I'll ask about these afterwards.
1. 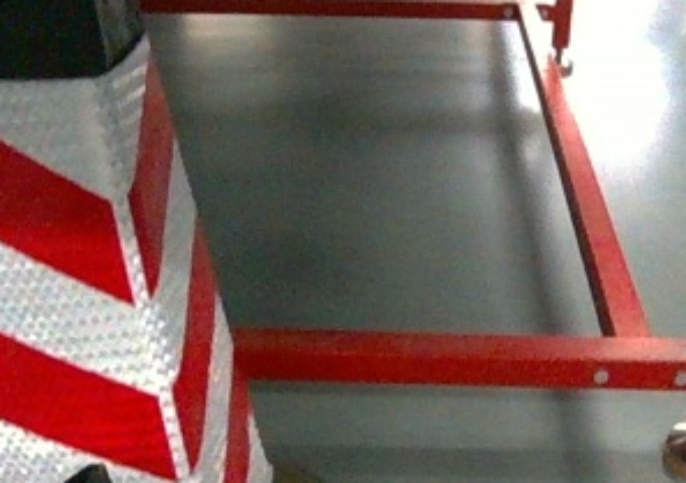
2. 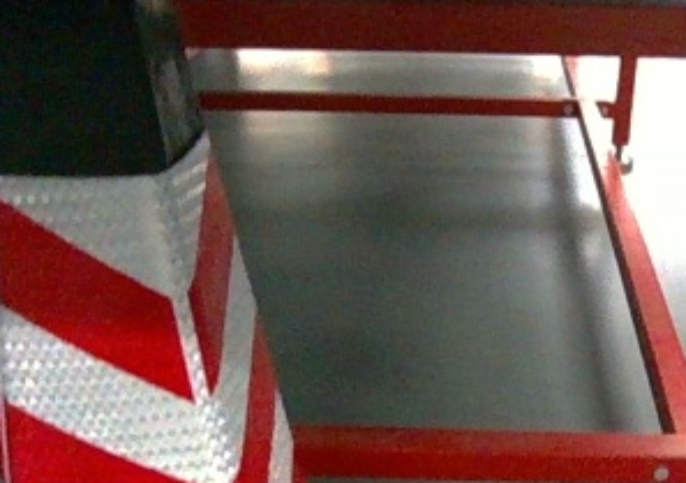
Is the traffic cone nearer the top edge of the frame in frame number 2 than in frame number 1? No.
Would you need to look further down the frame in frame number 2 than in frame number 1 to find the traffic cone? Yes.
